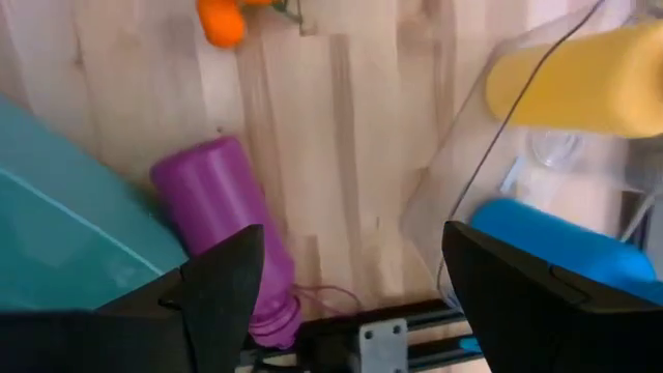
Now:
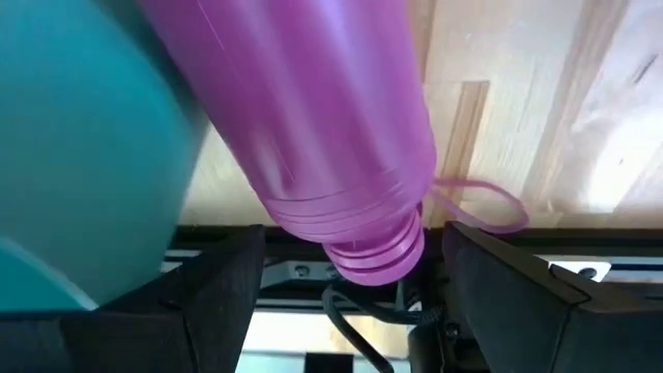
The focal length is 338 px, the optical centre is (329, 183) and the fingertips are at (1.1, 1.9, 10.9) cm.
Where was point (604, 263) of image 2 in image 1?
[403, 321]
